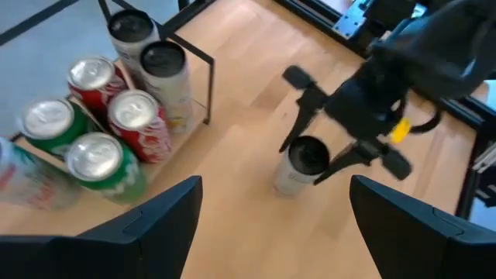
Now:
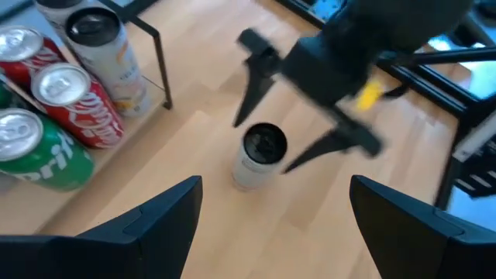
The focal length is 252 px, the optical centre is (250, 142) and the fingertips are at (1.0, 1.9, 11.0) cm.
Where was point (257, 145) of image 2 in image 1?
[301, 157]
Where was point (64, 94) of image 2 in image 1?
[137, 119]
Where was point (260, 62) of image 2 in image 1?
[308, 100]
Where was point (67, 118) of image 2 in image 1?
[137, 139]
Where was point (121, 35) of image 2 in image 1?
[185, 66]
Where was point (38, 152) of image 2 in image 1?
[118, 172]
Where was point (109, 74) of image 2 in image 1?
[171, 98]
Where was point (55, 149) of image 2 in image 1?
[128, 168]
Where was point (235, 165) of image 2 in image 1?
[277, 174]
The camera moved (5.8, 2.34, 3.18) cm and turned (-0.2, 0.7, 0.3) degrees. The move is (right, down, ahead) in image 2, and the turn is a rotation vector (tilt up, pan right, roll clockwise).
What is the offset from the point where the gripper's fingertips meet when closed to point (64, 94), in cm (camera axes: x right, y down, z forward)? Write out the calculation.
Match in image 1: (137, 119)
Lens distortion: small
With the camera's turn undone = (137, 119) rotated by (0.2, -0.7, -0.3) degrees = (133, 119)
Parallax in x = 133 - 64 = 69 px
Pixels from centre = 133 - 250 = -117 px
Depth = (focal length * move right - pixels from centre * move ahead) / parallax = (252 * 5.8 - (-117) * 3.18) / 69 = (1461.6 - (-372.06)) / 69 = 1833.66 / 69 = 26.6 cm
Right of the camera ≈ -19.9 cm
Down from the camera ≈ -5.1 cm
From the fingertips = (right, down, depth) - fingertips = (-19.9, -5.1, 26.6) - (1.0, 1.9, 11.0) = (-20.9, -7.0, 15.6) cm
Is that point where the fingertips would close? no
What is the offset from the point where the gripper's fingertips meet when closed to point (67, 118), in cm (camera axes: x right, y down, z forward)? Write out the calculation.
Match in image 1: (137, 139)
Lens distortion: small
With the camera's turn undone = (137, 139) rotated by (0.2, -0.7, -0.3) degrees = (133, 139)
Parallax in x = 133 - 67 = 66 px
Pixels from centre = 133 - 250 = -117 px
Depth = (focal length * move right - pixels from centre * move ahead) / parallax = (252 * 5.8 - (-117) * 3.18) / 66 = (1461.6 - (-372.06)) / 66 = 1833.66 / 66 = 27.8 cm
Right of the camera ≈ -20.4 cm
Down from the camera ≈ -2.7 cm
From the fingertips = (right, down, depth) - fingertips = (-20.4, -2.7, 27.8) - (1.0, 1.9, 11.0) = (-21.4, -4.6, 16.8) cm
Is that point where the fingertips would close? no
